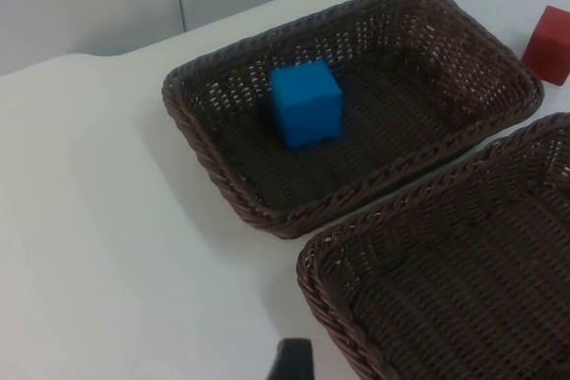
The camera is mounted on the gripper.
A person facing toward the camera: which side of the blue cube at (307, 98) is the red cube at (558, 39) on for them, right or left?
Left.
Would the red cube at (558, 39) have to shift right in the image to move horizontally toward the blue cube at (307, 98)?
No.
